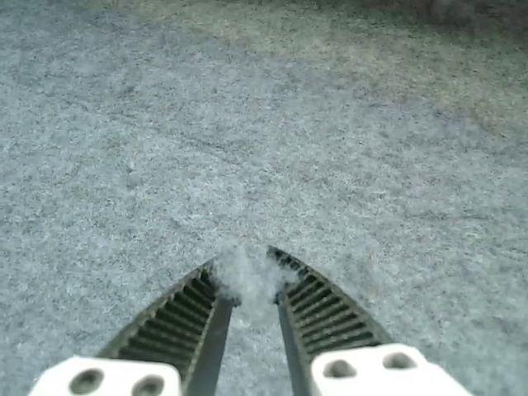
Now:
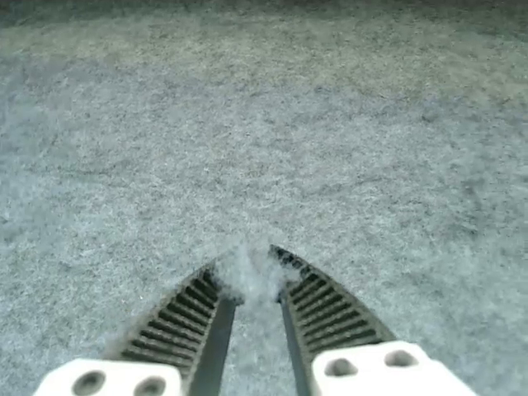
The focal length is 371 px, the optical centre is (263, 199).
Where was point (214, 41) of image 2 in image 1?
[342, 43]
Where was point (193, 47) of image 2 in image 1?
[321, 45]
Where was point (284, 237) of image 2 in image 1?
[379, 250]
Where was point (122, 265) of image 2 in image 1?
[225, 236]
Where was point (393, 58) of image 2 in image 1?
[522, 98]
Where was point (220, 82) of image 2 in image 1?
[341, 85]
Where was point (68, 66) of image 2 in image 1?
[202, 40]
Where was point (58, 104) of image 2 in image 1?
[189, 74]
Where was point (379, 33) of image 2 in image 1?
[513, 69]
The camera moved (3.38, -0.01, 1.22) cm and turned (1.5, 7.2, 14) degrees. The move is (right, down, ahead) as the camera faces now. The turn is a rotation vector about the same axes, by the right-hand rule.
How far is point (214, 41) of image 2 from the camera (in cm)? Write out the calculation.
In image 1: (342, 43)
Lens distortion: small
With the camera's turn undone = (342, 43) rotated by (-1.5, -7.2, -14) degrees = (256, 48)
Disparity in x = 256 - 214 = 42 px
Pixels from centre = 256 - 263 = -7 px
Depth = (focal length * move right - pixels from centre * move ahead) / disparity = (371 * 3.38 - (-7) * 1.22) / 42 = (1253.98 - (-8.54)) / 42 = 1262.52 / 42 = 30.1 cm
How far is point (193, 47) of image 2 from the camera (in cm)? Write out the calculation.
In image 1: (321, 45)
Lens distortion: small
With the camera's turn undone = (321, 45) rotated by (-1.5, -7.2, -14) degrees = (237, 53)
Disparity in x = 237 - 193 = 44 px
Pixels from centre = 237 - 263 = -26 px
Depth = (focal length * move right - pixels from centre * move ahead) / disparity = (371 * 3.38 - (-26) * 1.22) / 44 = (1253.98 - (-31.72)) / 44 = 1285.7 / 44 = 29.2 cm
